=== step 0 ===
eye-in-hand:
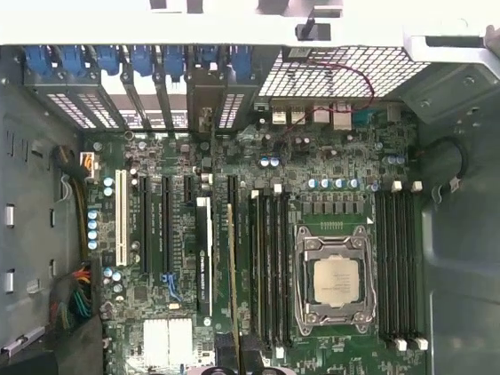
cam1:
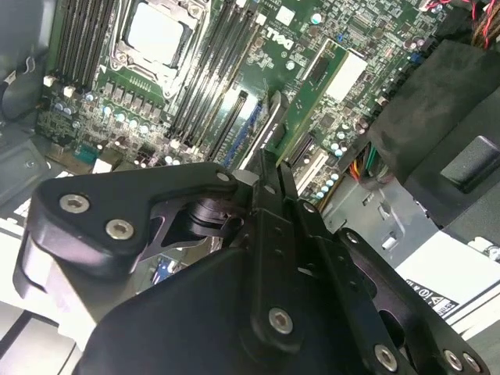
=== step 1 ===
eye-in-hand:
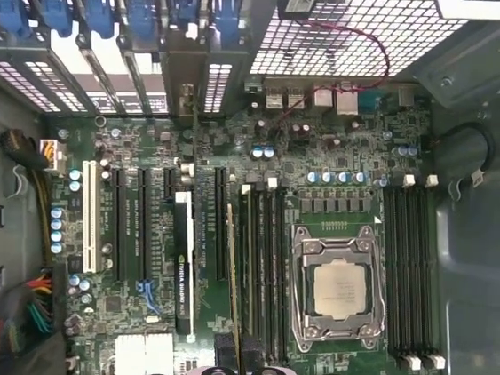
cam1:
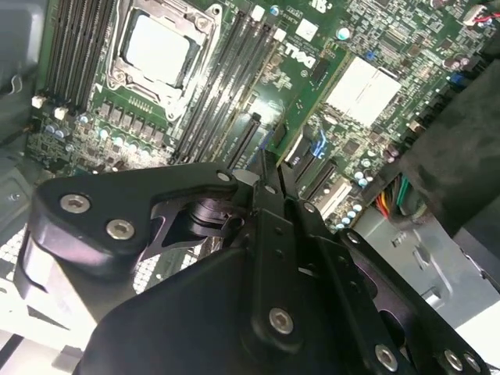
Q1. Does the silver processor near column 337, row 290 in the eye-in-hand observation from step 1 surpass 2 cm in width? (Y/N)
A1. Y

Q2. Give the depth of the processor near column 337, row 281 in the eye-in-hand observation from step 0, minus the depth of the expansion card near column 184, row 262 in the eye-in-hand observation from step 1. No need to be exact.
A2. 11 cm

